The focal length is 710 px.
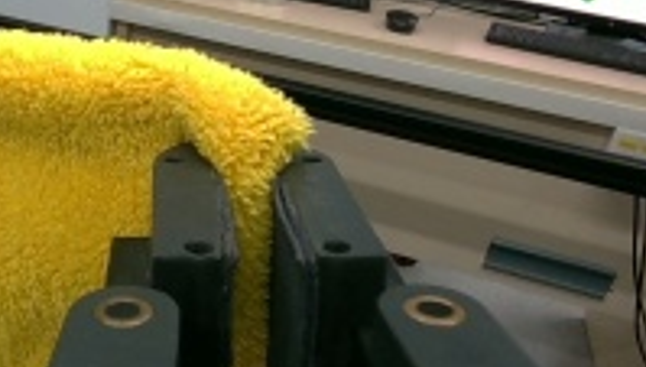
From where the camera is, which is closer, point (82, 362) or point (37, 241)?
point (82, 362)

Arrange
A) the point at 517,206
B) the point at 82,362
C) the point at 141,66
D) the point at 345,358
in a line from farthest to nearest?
the point at 517,206, the point at 141,66, the point at 345,358, the point at 82,362

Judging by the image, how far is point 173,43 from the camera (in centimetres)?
135.2

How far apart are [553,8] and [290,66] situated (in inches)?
23.13

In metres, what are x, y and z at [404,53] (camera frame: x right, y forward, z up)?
(0.136, 1.291, 0.230)

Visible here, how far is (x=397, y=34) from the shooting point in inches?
53.95

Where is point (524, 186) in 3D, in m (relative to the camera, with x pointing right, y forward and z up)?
(0.350, 1.367, -0.004)

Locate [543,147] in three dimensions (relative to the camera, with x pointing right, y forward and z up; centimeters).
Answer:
(27.7, 98.8, 4.8)

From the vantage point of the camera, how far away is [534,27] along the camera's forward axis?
1.54 meters

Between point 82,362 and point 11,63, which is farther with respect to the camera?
point 11,63

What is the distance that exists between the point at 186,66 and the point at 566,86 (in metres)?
1.25

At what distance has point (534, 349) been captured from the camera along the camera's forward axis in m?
1.85

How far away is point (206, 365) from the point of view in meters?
0.07

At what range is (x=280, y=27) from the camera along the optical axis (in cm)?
132.5

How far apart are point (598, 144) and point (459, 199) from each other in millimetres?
254

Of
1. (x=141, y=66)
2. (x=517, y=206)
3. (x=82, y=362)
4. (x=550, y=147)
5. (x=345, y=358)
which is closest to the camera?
(x=82, y=362)

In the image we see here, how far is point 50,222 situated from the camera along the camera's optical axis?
0.11 metres

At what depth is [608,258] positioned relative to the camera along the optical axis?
1.38 meters

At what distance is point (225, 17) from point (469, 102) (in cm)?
46.7

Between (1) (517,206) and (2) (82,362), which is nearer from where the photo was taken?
(2) (82,362)

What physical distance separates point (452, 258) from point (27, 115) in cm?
139.0

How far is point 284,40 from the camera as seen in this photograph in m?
1.30

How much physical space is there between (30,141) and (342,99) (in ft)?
3.04
